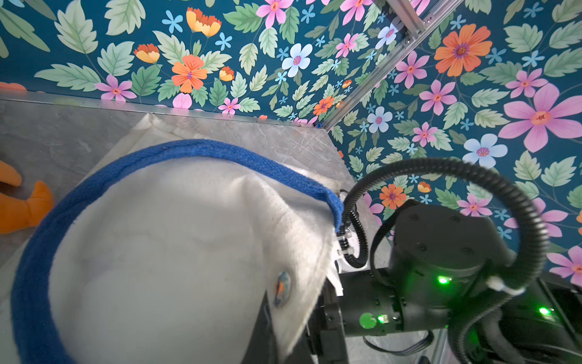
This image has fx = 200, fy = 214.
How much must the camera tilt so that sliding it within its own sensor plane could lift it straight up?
approx. 40°
